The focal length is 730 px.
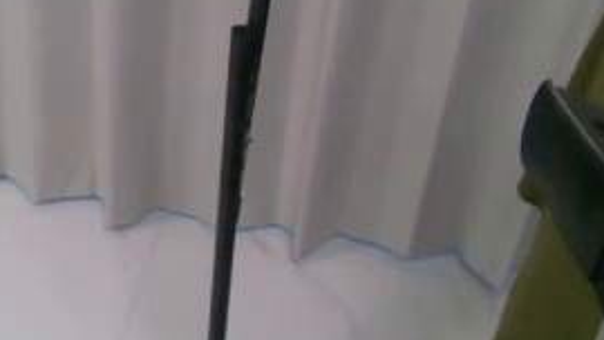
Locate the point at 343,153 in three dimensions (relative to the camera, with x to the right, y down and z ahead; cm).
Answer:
(8.1, -3.6, 154.1)

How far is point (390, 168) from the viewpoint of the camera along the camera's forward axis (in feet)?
5.121

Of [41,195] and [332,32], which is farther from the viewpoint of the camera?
[41,195]

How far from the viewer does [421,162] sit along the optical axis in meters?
1.519

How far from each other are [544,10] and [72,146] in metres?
0.990

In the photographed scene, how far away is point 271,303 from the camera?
4.875ft

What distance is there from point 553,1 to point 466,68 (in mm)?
186

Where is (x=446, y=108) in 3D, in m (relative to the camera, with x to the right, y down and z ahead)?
(0.271, -0.120, 1.448)

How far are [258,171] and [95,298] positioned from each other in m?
0.437

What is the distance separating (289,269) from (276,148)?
0.259m

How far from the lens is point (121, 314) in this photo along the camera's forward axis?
1392 millimetres

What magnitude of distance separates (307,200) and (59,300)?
54.8cm

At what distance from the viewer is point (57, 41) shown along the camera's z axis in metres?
1.431

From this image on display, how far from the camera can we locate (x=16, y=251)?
4.832ft

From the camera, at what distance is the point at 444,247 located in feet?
5.429

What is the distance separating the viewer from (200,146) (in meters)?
1.572

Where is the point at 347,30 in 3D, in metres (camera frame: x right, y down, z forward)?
(0.083, -0.264, 1.387)

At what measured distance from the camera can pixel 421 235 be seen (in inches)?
63.60

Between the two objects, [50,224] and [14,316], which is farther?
[50,224]

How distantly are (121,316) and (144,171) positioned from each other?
348 mm
